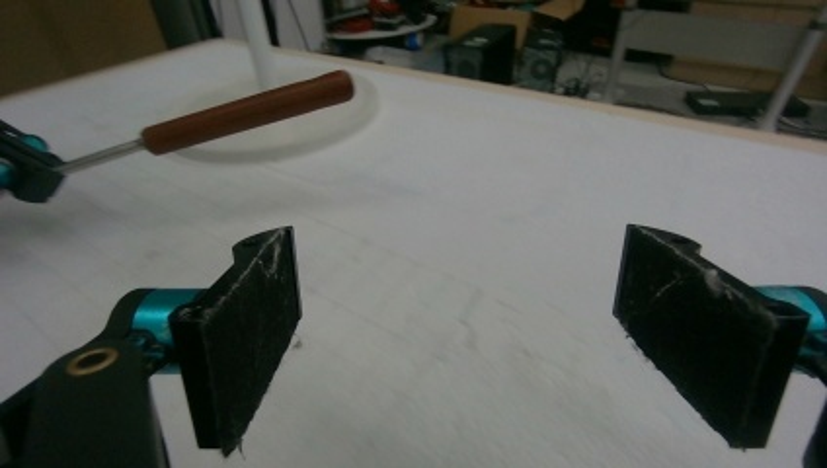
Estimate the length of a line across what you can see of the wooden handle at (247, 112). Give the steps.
Actual span: about 12.4 cm
Opposite edges: (143, 143), (351, 83)
Span in pixels = sqrt((351 - 143)^2 + (143 - 83)^2) = 216 px
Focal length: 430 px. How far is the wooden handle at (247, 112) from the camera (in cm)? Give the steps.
Distance = focal length * actual span / span in pixels = 430 * 12.4 / 216 = 24.7 cm
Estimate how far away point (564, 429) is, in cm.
16.3
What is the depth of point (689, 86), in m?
2.022
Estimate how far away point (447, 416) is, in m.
0.170
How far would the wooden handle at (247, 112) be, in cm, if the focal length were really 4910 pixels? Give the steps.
Distance = focal length * actual span / span in pixels = 4910 * 12.4 / 216 = 281.9 cm
